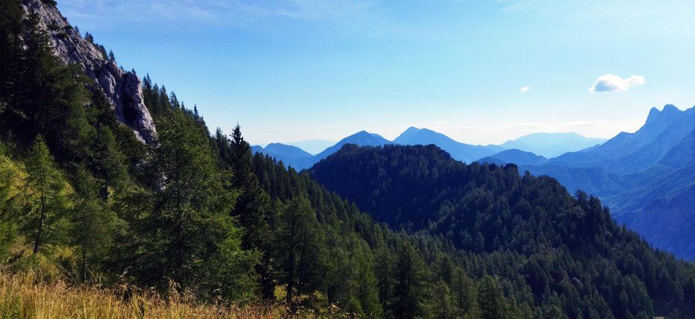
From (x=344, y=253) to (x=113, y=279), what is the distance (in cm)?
2619

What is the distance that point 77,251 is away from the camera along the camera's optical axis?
64.0 feet

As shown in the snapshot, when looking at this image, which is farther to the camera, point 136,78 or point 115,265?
point 136,78

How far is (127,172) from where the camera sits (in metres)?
37.6

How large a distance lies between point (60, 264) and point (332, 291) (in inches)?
807

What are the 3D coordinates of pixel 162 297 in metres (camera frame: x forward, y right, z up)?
(10.28, -5.68, -4.22)

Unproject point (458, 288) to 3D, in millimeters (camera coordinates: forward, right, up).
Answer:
(44656, 14750, -17134)

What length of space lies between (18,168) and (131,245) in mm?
20994

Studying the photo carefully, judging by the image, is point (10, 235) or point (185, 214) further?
point (10, 235)

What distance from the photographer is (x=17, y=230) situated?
56.7ft

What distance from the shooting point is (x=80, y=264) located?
1991 cm

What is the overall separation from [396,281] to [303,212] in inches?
585

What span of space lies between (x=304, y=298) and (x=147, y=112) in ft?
158

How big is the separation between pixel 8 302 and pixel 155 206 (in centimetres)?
840

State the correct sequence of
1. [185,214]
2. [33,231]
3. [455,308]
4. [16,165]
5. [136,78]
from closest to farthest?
1. [185,214]
2. [33,231]
3. [16,165]
4. [455,308]
5. [136,78]

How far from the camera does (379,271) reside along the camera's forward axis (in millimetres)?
38156

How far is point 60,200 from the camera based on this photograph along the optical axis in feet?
65.2

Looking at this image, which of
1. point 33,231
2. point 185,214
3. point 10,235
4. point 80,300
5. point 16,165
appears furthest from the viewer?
point 16,165

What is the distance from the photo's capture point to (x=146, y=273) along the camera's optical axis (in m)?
12.8

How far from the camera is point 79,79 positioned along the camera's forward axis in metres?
37.2

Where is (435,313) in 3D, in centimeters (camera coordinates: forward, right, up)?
(3228, 844, -1483)

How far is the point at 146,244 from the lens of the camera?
507 inches

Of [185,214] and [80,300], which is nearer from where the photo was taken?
[80,300]
